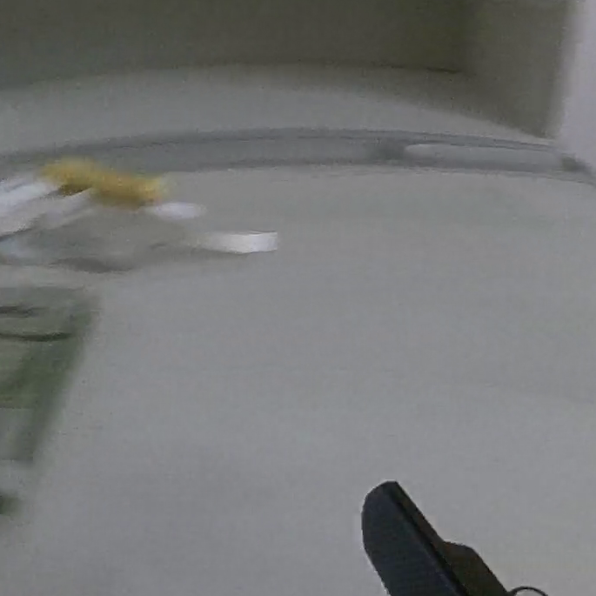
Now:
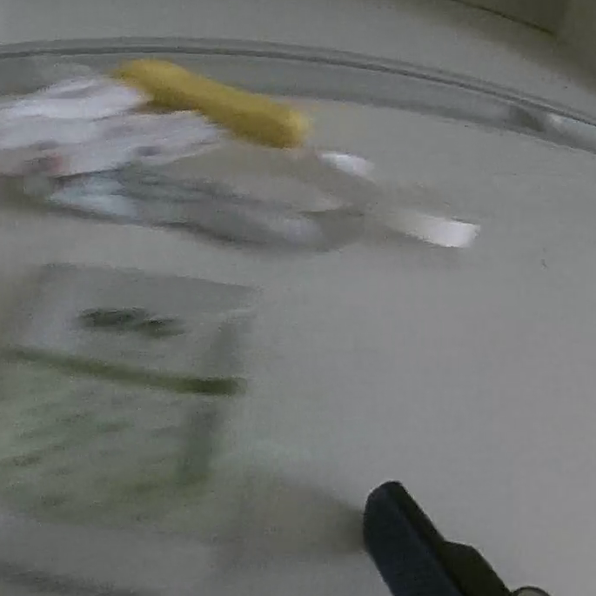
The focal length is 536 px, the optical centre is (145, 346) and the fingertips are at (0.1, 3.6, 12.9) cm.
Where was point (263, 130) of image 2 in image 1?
[132, 196]
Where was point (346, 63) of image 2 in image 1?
[251, 136]
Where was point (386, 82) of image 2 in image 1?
[277, 146]
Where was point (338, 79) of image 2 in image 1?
[235, 151]
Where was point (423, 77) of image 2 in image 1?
[310, 136]
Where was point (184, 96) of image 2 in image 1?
[84, 180]
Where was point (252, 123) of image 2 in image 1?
[123, 191]
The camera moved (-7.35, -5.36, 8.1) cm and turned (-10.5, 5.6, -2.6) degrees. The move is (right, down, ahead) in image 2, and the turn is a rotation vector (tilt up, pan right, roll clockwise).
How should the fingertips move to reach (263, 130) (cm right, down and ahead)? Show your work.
In image 1: (132, 196)
Lens distortion: large, but it has little effect on this depth
With the camera's turn undone = (132, 196) rotated by (10.5, -5.6, 2.6) degrees = (86, 80)
Shift in x = 86 − 263 = -177 px
Pixels from centre = 86 − 145 = -59 px
Depth = (focal length × move right − pixels from centre × move ahead) / shift = (536 × (-7.35) − (-59) × 8.1) / (-177) = (-3939.6 − (-477.9)) / (-177) = -3461.7 / (-177) = 19.6 cm
Right of the camera ≈ 4.6 cm
Down from the camera ≈ -8.5 cm
From the fingertips = (right, down, depth) − fingertips = (4.6, -8.5, 19.6) − (0.1, 3.6, 12.9) = (4.5, -12.1, 6.7) cm
Between the fingers? no
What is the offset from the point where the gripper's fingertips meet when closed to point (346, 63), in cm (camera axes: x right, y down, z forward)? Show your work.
In image 1: (251, 136)
Lens distortion: too large to triangulate
Estimated depth ≈ 22.4 cm
Right of the camera ≈ 9.9 cm
Down from the camera ≈ -14.0 cm
From the fingertips = (right, down, depth) − fingertips = (9.9, -14.0, 22.4) − (0.1, 3.6, 12.9) = (9.8, -17.6, 9.5) cm
Between the fingers? no
